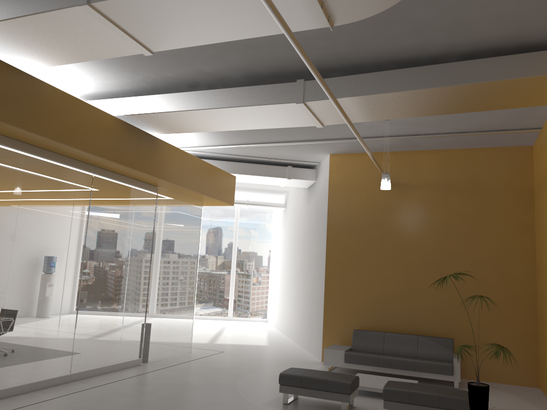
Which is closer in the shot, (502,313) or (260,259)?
(502,313)

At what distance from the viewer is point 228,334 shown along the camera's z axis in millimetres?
13498

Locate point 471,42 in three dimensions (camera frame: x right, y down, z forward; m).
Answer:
(2.28, -1.87, 5.45)

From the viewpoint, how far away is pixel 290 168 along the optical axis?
1164 centimetres

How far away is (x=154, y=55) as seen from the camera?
624 cm

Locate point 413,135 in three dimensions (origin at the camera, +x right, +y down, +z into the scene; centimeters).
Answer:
(264, -130, 892)

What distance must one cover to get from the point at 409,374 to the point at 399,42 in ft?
18.8

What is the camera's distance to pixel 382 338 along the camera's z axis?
9.21 metres

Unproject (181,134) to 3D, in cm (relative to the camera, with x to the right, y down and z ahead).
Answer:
(-189, -145, 978)

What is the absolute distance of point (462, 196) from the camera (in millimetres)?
9484

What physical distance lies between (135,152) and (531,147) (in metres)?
7.38

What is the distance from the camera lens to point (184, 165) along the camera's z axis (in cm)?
903

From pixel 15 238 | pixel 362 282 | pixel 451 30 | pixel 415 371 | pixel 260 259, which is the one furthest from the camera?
pixel 260 259

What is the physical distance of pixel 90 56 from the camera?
547 centimetres

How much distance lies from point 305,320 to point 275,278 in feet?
16.5

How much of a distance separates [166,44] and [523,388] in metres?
8.19

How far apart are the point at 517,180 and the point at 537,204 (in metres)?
0.67

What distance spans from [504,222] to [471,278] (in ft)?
4.06

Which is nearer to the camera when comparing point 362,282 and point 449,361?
point 449,361

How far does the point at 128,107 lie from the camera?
7.32 m

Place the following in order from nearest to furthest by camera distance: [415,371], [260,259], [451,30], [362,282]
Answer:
[451,30], [415,371], [362,282], [260,259]

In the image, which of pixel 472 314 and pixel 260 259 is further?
pixel 260 259

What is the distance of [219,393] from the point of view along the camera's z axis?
684 cm
